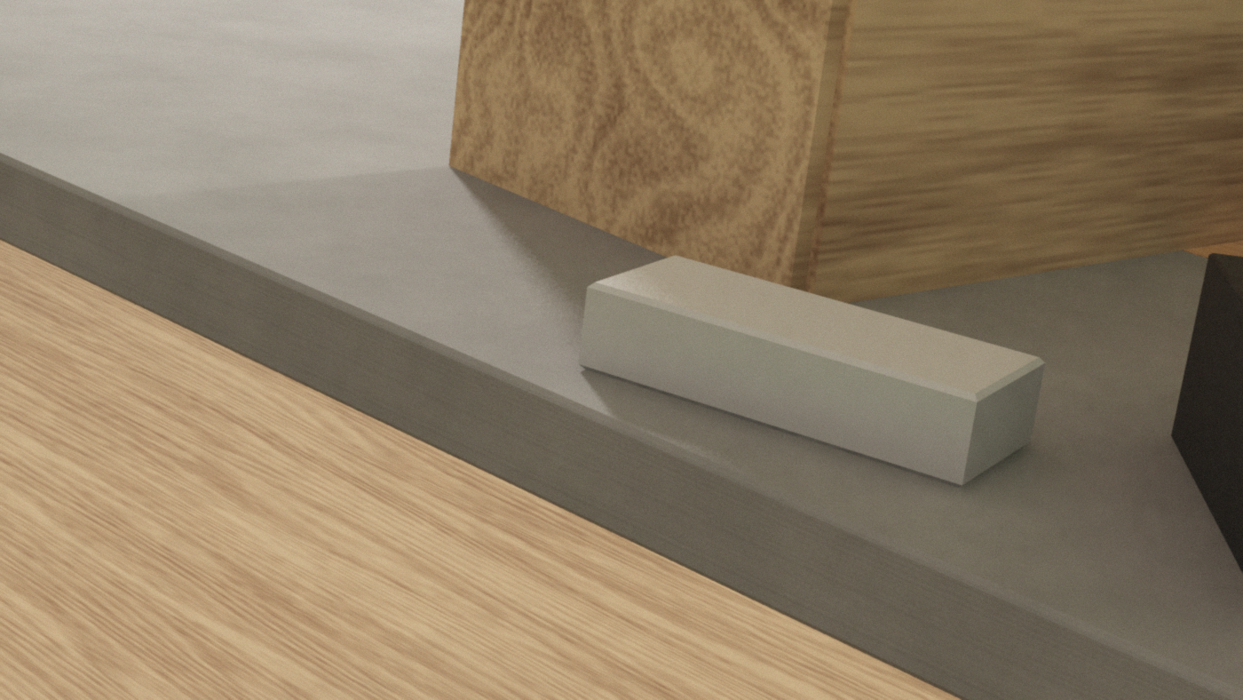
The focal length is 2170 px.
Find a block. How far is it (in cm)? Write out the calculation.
Location: (813, 367)
Edge pixels: (585, 306), (1031, 431)
Size in pixels = sqrt((1031 - 585)^2 + (431 - 306)^2) = 463 px
True size ≈ 12.0 cm
Distance = focal length * true size / size in pixels = 2170 * 12.0 / 463 = 56.2 cm
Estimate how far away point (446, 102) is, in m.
0.873
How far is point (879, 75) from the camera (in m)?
0.643
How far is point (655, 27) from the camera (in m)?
0.683
